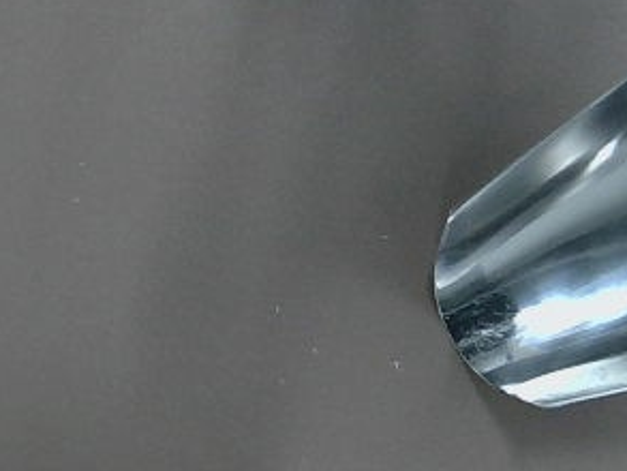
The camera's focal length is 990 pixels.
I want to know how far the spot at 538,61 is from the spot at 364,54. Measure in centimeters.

5.8 cm

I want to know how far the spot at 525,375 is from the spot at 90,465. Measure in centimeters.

14.4 cm

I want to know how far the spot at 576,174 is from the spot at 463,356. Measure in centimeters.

6.7 cm

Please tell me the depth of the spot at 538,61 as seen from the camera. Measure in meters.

0.342 m

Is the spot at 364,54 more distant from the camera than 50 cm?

no

